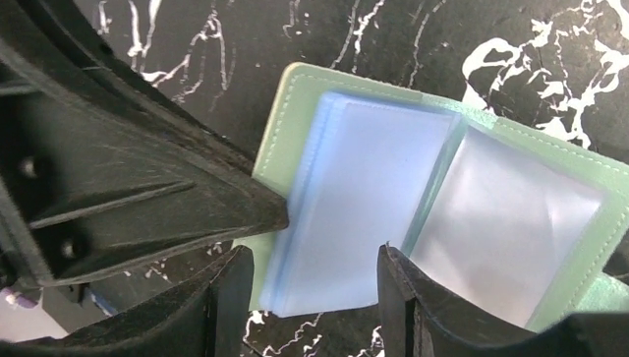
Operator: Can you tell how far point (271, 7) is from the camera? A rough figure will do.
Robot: 22 centimeters.
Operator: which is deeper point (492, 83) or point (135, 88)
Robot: Point (492, 83).
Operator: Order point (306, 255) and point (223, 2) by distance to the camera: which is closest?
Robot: Point (306, 255).
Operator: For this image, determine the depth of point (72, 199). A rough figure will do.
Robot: 14 centimeters.
